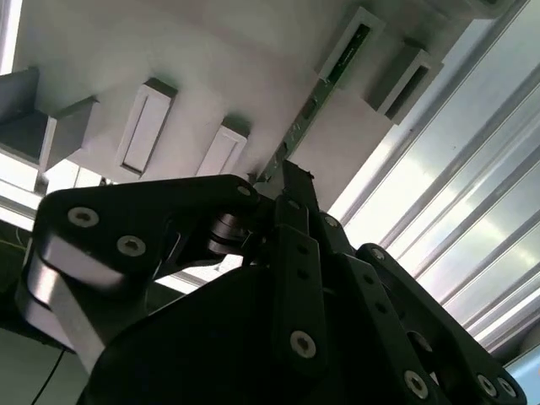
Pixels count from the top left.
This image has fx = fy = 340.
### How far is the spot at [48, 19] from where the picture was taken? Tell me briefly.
Roughly 17.4 cm.

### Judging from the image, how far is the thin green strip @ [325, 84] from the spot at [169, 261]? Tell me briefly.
Roughly 12.7 cm.

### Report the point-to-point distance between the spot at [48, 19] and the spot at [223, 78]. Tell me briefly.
Looks like 9.5 cm.

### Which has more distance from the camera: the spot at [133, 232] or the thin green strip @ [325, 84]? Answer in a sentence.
The thin green strip @ [325, 84], it's more distant.

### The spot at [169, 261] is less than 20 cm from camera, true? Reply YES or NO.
YES

